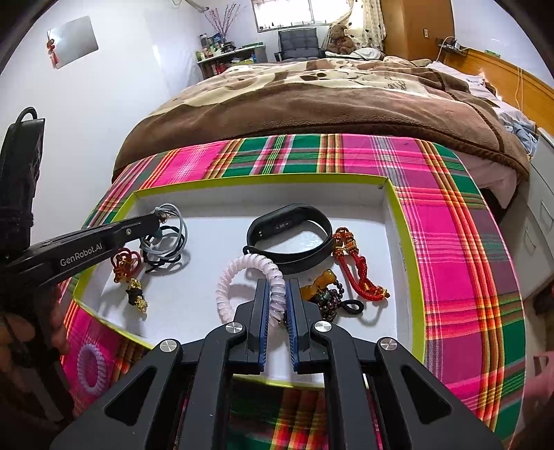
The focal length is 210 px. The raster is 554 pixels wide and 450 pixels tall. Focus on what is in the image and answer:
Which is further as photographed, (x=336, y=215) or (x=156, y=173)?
(x=156, y=173)

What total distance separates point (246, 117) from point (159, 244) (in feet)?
1.710

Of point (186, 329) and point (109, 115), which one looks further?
point (109, 115)

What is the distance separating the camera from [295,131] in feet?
1.765

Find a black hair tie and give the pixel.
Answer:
(167, 258)

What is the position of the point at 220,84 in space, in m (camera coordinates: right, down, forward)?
(-0.258, -0.703, 0.811)

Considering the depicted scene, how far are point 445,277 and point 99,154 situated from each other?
5.633 feet

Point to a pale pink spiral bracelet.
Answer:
(241, 274)

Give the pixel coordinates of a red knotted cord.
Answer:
(360, 274)

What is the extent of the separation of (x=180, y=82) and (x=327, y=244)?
2.408m

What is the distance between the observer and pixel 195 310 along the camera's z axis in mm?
147

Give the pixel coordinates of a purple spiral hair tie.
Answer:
(90, 369)

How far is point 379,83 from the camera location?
2.198 ft

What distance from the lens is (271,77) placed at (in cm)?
78.2

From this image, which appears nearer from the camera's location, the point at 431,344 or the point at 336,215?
the point at 431,344

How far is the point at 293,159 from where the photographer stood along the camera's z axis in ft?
0.813

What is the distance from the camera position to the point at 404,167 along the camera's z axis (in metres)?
0.210

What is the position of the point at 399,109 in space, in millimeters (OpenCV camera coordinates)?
(366, -361, 471)

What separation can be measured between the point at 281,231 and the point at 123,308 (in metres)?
0.167

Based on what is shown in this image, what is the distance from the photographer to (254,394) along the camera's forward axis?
104mm

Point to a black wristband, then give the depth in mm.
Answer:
(290, 235), 175 mm

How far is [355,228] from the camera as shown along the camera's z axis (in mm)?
169
